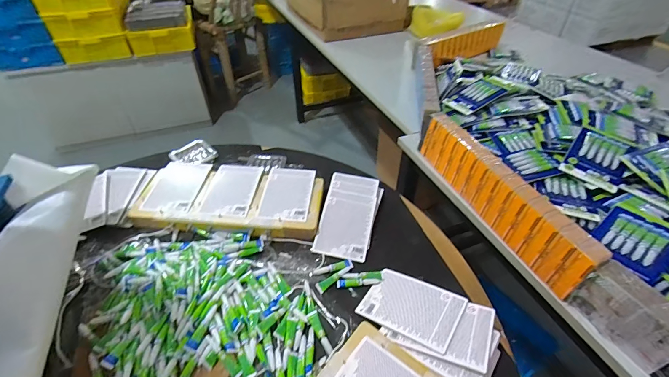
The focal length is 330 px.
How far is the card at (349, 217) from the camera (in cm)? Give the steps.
Endpoints: (358, 175), (338, 258)
True span ≈ 19.7 cm
Span in pixels = √((358 − 338)² + (258 − 175)²) = 85 px
Distance = focal length × true span ÷ span in pixels = 330 × 19.7 ÷ 85 = 76.5 cm
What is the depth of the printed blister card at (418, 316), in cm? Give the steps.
Endpoints: (369, 290), (455, 329)
True span ≈ 17.4 cm
Span in pixels = √((455 − 369)² + (329 − 290)²) = 94 px
Distance = focal length × true span ÷ span in pixels = 330 × 17.4 ÷ 94 = 61.1 cm
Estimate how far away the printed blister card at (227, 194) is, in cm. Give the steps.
Endpoints: (239, 165), (220, 217)
True span ≈ 13.3 cm
Span in pixels = √((239 − 220)² + (217 − 165)²) = 55 px
Distance = focal length × true span ÷ span in pixels = 330 × 13.3 ÷ 55 = 79.8 cm
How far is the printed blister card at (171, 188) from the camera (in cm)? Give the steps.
Endpoints: (139, 209), (212, 165)
True span ≈ 20.9 cm
Span in pixels = √((212 − 139)² + (209 − 165)²) = 85 px
Distance = focal length × true span ÷ span in pixels = 330 × 20.9 ÷ 85 = 81.1 cm
